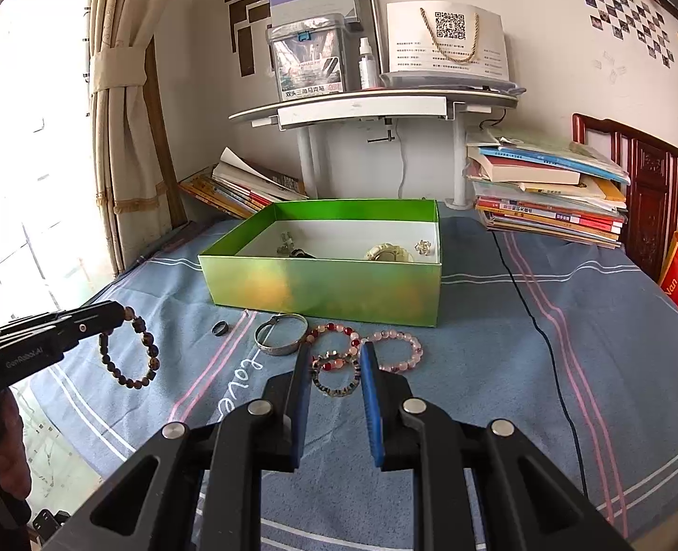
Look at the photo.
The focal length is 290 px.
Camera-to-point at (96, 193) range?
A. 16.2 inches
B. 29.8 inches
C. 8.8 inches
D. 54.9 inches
A.
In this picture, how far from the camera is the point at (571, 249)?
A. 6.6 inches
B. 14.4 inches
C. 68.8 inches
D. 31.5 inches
B.
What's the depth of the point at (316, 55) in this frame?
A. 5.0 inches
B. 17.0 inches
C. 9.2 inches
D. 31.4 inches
B.
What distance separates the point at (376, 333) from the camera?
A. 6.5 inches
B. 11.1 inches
B.
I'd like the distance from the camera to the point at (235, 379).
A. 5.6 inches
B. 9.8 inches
B.
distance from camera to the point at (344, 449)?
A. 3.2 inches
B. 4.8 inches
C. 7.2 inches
C.
